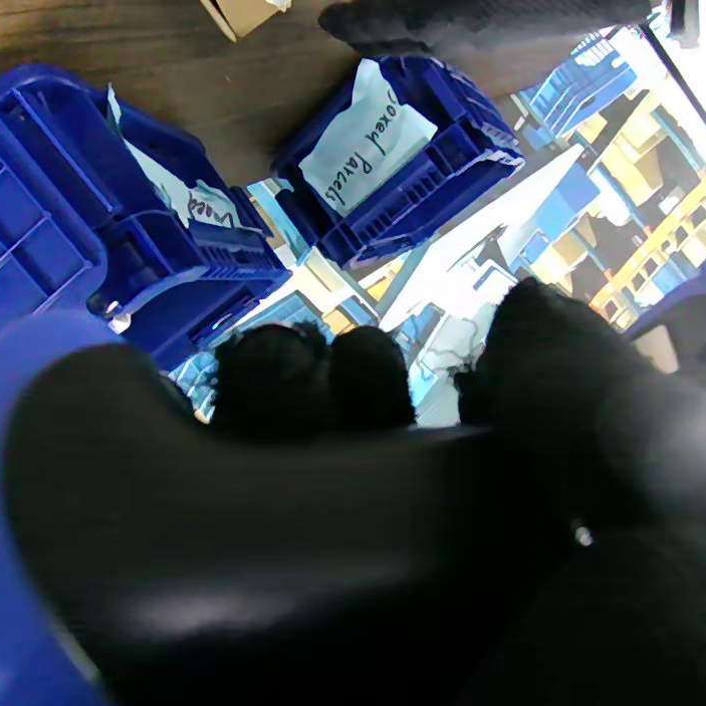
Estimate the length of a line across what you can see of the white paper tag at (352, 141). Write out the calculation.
True size: about 12.4 cm
Endpoints: (308, 183), (397, 99)
Size in the image = sqrt((397 - 308)^2 + (183 - 99)^2) = 122 px
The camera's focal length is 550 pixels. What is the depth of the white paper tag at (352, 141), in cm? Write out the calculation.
Depth = focal length * true size / size in the image = 550 * 12.4 / 122 = 55.9 cm
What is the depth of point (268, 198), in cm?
61.8
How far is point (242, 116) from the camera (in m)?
0.480
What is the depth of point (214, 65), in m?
0.398
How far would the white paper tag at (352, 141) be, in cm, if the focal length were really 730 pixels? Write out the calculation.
Depth = focal length * true size / size in the image = 730 * 12.4 / 122 = 74.2 cm
